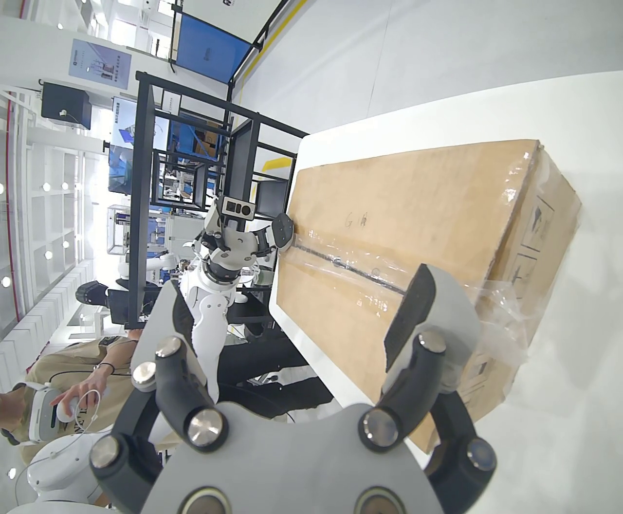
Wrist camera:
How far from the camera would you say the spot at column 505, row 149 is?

0.144 metres

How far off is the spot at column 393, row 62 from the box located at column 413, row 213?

1.391 metres

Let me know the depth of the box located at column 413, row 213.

0.201 metres

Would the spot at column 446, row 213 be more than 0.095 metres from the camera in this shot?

yes

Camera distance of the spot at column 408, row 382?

0.069 metres

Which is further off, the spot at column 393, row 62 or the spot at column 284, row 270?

the spot at column 393, row 62

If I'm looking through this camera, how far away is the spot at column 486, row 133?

0.287 metres

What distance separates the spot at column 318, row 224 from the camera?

0.326 metres

